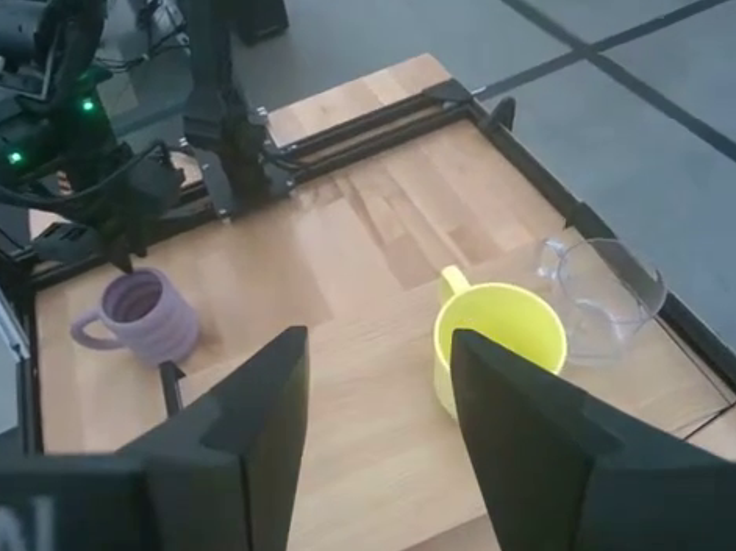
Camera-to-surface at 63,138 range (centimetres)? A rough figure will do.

43cm.

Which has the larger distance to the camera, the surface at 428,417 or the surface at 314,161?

The surface at 314,161.

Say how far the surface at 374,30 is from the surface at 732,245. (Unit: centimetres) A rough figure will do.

174cm.

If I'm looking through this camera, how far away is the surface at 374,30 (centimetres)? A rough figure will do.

244cm.

